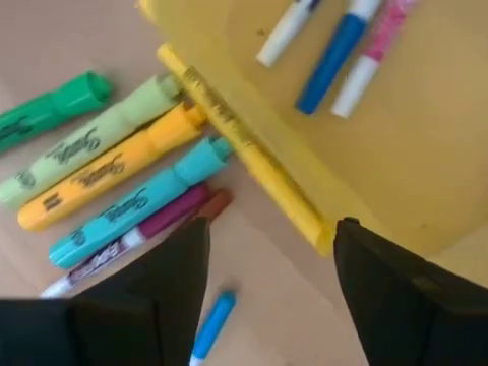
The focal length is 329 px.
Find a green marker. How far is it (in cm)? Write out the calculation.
Location: (15, 122)
Edges: (7, 110), (22, 142)
Apparent size = √((22 - 7)² + (142 - 110)²) = 35 px
Actual size ≈ 1.8 cm
Depth = focal length · actual size / apparent size = 329 · 1.8 / 35 = 16.9 cm
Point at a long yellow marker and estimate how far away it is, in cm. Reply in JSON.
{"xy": [244, 153], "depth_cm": 17.4}
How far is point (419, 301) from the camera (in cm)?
6.3
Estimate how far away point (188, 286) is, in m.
0.078
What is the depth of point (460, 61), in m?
0.162
